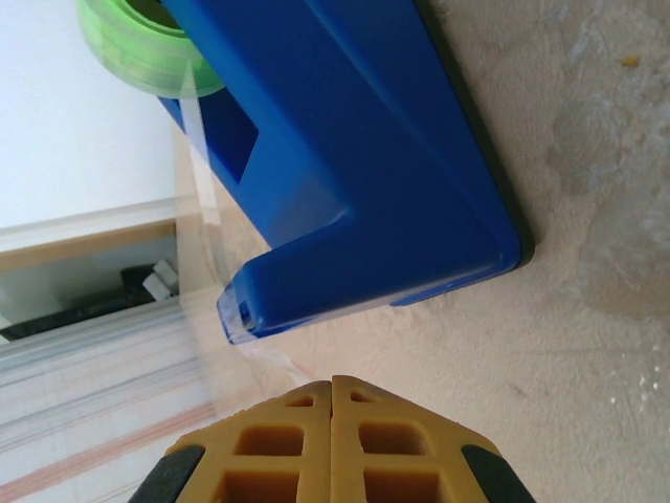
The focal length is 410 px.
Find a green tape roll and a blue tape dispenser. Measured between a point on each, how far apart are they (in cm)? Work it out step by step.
Green tape roll: at (135, 43), depth ≈ 9.7 cm
Blue tape dispenser: at (356, 157), depth ≈ 8.7 cm
Offset in the image plane ≈ 6.0 cm
Depth offset = 9.7 - 8.7 = 1.0 cm
Straight-line distance = √(offset in the image plane² + depth offset²) = √(6.0² + 1.0²) = 6.1 cm
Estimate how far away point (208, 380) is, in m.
0.812
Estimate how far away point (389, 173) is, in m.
0.089
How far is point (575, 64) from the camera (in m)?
0.082
